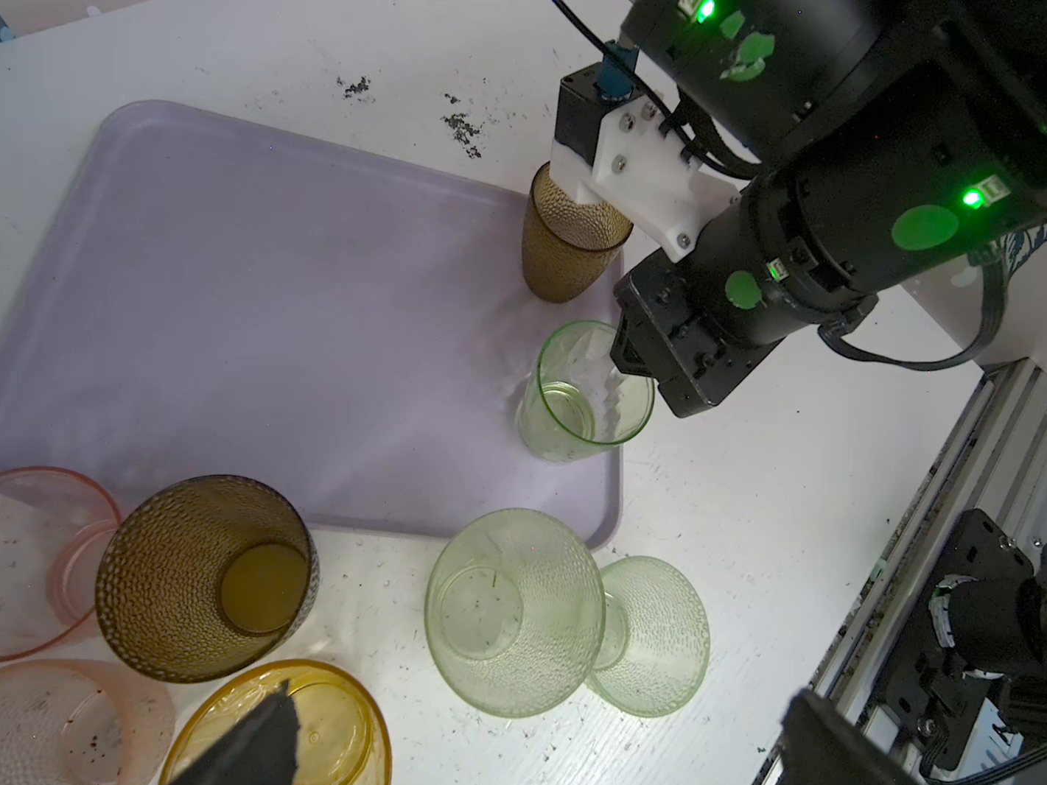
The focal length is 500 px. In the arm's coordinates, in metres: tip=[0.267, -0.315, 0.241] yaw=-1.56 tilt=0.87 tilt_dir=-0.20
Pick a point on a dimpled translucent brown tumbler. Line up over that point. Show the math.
Dimpled translucent brown tumbler: at (564, 262)
Where the gripper would land: (462, 679)
Error right in the picture ~ 0.062 m
Error up in the picture ~ 0.235 m
Picture right, in the arm's axes = (cos(yaw), sin(yaw)) = (cos(-1.56), sin(-1.56)) = (0.011, -1.000)
Picture up, in the arm's axes = (-sin(yaw), cos(yaw)) = (1.000, 0.011)
Move = error right * picture right + error up * picture up = 0.062 * (0.011, -1.000) + 0.235 * (1.000, 0.011) = (0.236, -0.059) m
Goal = tip + move = (0.267, -0.315) + (0.236, -0.059) = (0.503, -0.374) m
Distance to move = sqrt(0.236**2 + (-0.059)**2) = 0.243 m
Lined up to begin with (within 0.02 m)? 0.243 >= 0.02, so no
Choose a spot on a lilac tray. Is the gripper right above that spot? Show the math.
Lilac tray: at (278, 314)
Where the gripper would land: (462, 679)
Error right in the picture ~ -0.123 m
Error up in the picture ~ 0.208 m
Picture right, in the arm's axes = (cos(yaw), sin(yaw)) = (cos(-1.56), sin(-1.56)) = (0.011, -1.000)
Picture up, in the arm's axes = (-sin(yaw), cos(yaw)) = (1.000, 0.011)
Move = error right * picture right + error up * picture up = -0.123 * (0.011, -1.000) + 0.208 * (1.000, 0.011) = (0.207, 0.125) m
Goal = tip + move = (0.267, -0.315) + (0.207, 0.125) = (0.474, -0.190) m
Distance to move = sqrt(0.207**2 + 0.125**2) = 0.242 m
Lined up (within 0.02 m)? 0.242 >= 0.02, so no
